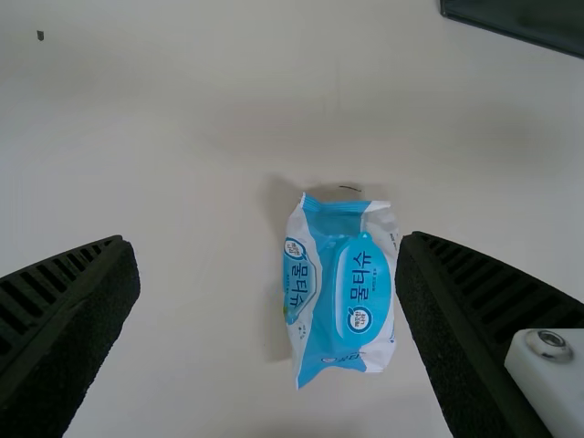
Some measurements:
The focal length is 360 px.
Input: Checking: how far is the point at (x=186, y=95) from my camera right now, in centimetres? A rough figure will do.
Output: The estimated depth of the point at (x=186, y=95) from the camera is 27 centimeters.
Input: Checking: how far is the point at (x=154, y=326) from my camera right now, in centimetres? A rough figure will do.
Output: The estimated depth of the point at (x=154, y=326) from the camera is 26 centimeters.
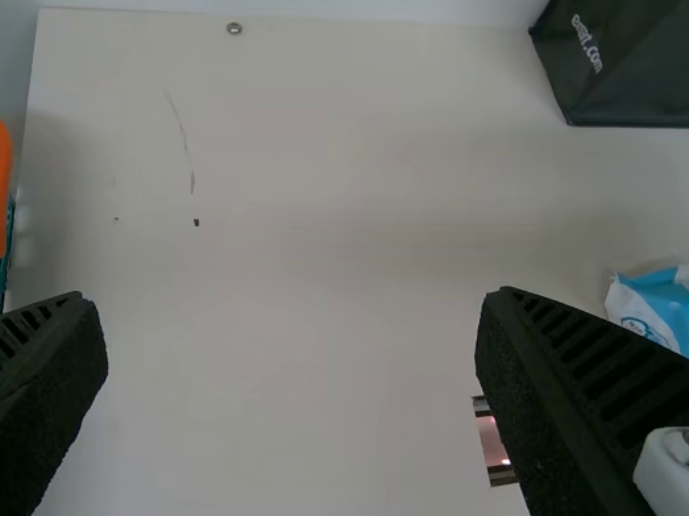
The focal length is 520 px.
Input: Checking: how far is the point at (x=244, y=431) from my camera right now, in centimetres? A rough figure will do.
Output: The estimated depth of the point at (x=244, y=431) from the camera is 33 centimeters.
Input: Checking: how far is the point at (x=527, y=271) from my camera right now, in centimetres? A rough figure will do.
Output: The estimated depth of the point at (x=527, y=271) from the camera is 42 centimeters.
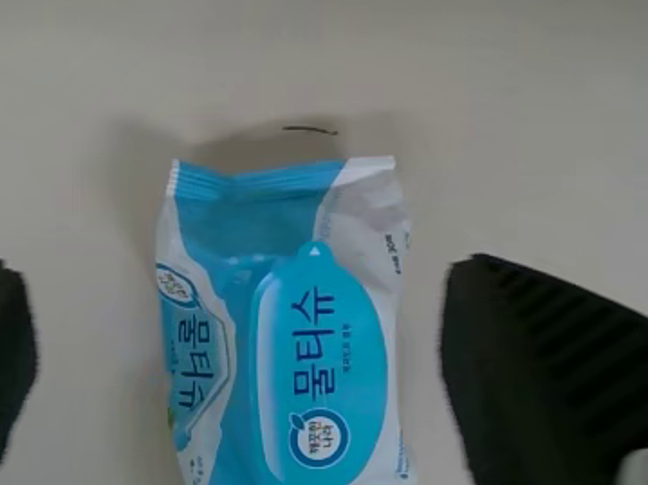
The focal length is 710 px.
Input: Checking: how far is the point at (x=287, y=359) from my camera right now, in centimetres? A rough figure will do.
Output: The estimated depth of the point at (x=287, y=359) from the camera is 22 centimeters.
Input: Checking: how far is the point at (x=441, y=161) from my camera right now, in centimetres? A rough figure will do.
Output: The estimated depth of the point at (x=441, y=161) from the camera is 29 centimeters.
